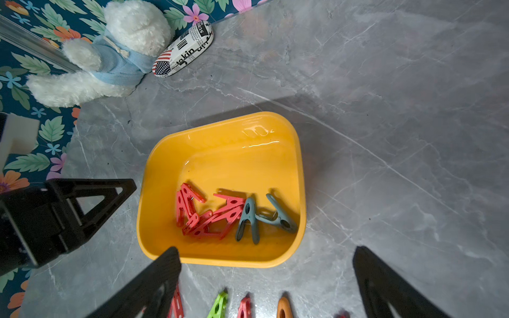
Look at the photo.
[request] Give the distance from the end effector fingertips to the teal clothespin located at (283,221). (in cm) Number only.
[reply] 15.0
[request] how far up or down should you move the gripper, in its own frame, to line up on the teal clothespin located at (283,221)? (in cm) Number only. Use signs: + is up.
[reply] -9.3
